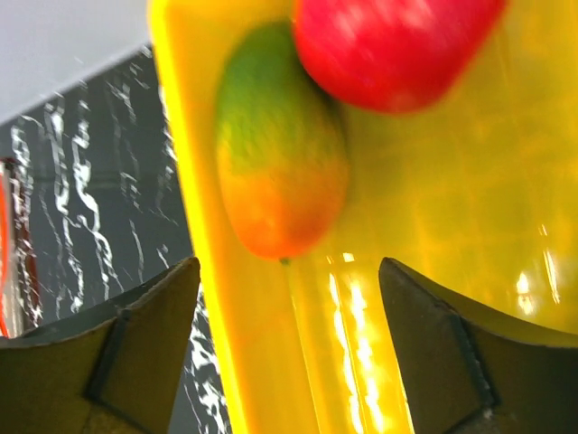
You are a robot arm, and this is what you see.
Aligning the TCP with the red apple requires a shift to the right.
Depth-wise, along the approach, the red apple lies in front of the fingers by 40 mm.
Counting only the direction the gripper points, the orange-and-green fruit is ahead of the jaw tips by 36 mm.
